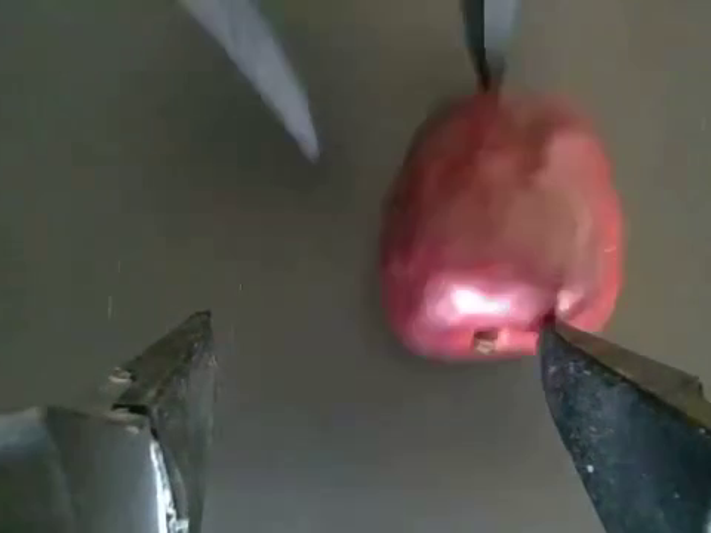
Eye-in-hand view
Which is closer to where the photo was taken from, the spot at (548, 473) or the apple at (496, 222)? apple at (496, 222)
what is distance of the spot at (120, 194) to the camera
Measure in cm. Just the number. 19
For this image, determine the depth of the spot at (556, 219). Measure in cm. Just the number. 11
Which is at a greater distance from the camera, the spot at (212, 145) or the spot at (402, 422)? spot at (212, 145)
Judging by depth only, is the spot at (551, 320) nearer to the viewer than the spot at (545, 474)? Yes.
